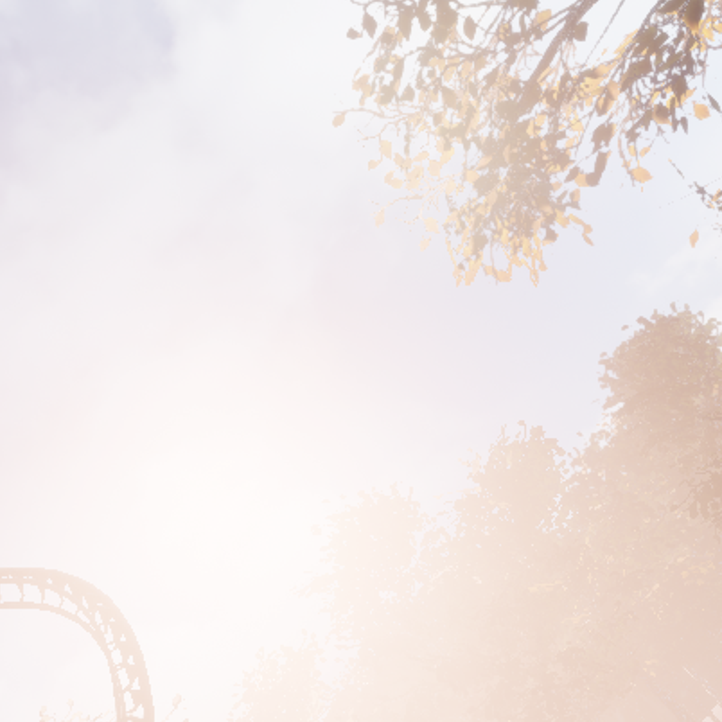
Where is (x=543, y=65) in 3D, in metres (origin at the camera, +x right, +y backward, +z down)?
(6.36, -19.58, -10.45)

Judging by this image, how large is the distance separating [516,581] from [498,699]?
10964 millimetres

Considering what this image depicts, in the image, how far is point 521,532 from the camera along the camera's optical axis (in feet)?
214

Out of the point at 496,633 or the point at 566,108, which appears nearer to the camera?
the point at 566,108

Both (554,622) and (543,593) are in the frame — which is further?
(554,622)

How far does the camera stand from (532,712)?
172 feet

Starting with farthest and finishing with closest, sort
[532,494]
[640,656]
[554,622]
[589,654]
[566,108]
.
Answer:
1. [640,656]
2. [532,494]
3. [554,622]
4. [589,654]
5. [566,108]

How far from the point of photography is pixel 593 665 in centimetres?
5303

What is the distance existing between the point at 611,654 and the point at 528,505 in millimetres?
15740

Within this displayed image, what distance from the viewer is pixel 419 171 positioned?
22.9m

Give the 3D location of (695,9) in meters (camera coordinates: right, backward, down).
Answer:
(9.17, -15.43, -9.72)

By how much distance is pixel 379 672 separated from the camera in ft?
186

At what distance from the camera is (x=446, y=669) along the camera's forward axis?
56.5 m

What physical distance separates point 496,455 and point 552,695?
29651 millimetres

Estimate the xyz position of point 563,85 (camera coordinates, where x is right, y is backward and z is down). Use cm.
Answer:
(760, -2122, -1052)

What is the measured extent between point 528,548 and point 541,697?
16408mm

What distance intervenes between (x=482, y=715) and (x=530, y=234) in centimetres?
5074

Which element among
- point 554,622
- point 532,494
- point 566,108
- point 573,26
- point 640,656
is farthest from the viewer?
point 640,656

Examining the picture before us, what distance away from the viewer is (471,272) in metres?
25.4

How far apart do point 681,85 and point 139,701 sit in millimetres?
28631

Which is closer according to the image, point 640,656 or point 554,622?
point 554,622

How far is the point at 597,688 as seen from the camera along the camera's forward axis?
5341cm

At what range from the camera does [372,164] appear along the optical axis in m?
22.6
